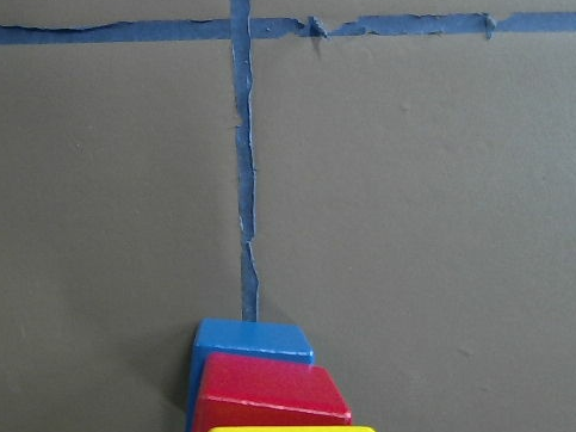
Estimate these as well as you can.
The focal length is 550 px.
Measured from the camera, the spot at <482, 235> is 11.3 inches away.
The spot at <354, 310> has a depth from the camera of 11.0 inches.
The spot at <163, 368> appears at a camera distance of 10.6 inches.
The spot at <562, 359> sits 11.5 inches from the camera.
Measured from the camera, the spot at <90, 357> is 10.4 inches away.
